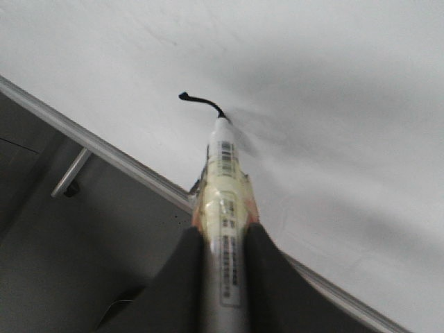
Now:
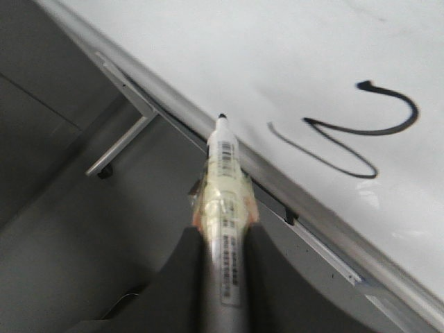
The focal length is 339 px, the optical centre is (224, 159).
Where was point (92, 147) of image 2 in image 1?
[54, 167]
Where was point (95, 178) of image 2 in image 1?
[62, 198]
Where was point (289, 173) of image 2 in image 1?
[167, 178]
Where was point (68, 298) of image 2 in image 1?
[58, 318]
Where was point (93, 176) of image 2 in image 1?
[59, 196]
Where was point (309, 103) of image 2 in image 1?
[154, 119]
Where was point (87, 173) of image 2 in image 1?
[53, 195]
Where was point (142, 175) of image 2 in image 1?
[109, 185]
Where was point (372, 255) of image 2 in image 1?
hidden
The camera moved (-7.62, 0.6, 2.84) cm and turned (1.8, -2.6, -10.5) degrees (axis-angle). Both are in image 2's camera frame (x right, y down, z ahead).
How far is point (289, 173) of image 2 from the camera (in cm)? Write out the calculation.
Match in image 1: (167, 178)
Lens distortion: small
With the camera's turn undone = (167, 178) rotated by (-1.8, 2.6, 10.5) degrees = (179, 179)
Shift in x = 179 - 289 = -110 px
Pixels from centre = 179 - 224 = -45 px
Depth = (focal length · move right - pixels from centre · move ahead) / shift = (339 · (-7.62) - (-45) · 2.84) / (-110) = (-2583.18 - (-127.8)) / (-110) = -2455.38 / (-110) = 22.3 cm
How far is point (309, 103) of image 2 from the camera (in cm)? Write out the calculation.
Match in image 1: (154, 119)
Lens distortion: small
With the camera's turn undone = (154, 119) rotated by (-1.8, 2.6, 10.5) degrees = (177, 119)
Shift in x = 177 - 309 = -132 px
Pixels from centre = 177 - 224 = -47 px
Depth = (focal length · move right - pixels from centre · move ahead) / shift = (339 · (-7.62) - (-47) · 2.84) / (-132) = (-2583.18 - (-133.48)) / (-132) = -2449.7 / (-132) = 18.6 cm
